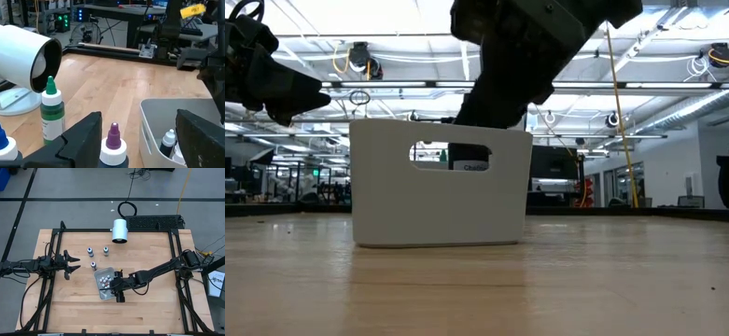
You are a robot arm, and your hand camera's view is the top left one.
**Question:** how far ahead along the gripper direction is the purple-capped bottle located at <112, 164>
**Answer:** ~5.4 cm

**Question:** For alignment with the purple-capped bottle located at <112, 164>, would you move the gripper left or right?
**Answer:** left

